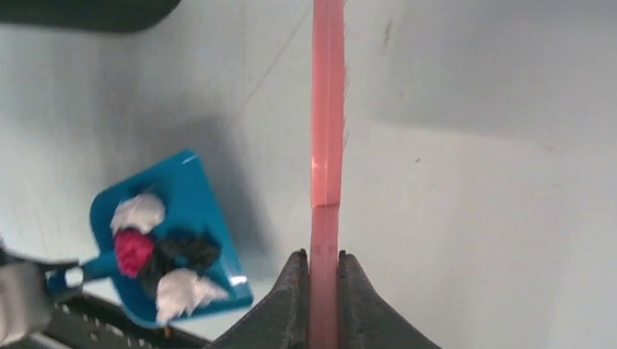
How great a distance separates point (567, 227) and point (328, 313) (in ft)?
0.761

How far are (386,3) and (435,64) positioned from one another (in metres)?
0.051

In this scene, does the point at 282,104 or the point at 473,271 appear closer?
the point at 473,271

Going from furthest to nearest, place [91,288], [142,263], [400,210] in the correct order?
1. [91,288]
2. [142,263]
3. [400,210]

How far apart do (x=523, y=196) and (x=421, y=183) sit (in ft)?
0.210

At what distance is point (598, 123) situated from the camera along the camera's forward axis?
0.261 meters

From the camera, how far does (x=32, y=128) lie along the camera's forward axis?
19.56 inches

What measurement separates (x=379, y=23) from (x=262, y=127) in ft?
0.379

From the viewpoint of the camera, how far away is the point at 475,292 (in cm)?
30.3

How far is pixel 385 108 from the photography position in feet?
1.048

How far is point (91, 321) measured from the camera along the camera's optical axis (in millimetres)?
490

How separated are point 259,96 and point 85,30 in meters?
0.123

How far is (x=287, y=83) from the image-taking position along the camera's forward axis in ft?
1.155

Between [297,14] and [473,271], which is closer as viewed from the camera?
[473,271]

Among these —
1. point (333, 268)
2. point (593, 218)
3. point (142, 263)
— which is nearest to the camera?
point (333, 268)

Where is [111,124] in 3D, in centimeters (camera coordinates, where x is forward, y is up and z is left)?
(44.2, 4.5, 18.0)

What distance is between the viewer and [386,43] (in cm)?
31.4

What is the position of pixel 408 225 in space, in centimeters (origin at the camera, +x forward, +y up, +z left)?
(32.0, -3.5, -6.9)

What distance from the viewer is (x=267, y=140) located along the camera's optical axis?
14.40 inches

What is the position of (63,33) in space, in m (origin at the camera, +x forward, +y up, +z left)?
(0.457, 0.131, 0.227)

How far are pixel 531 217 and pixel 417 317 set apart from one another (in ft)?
0.344

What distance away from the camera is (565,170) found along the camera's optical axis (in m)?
0.271

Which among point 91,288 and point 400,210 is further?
point 91,288
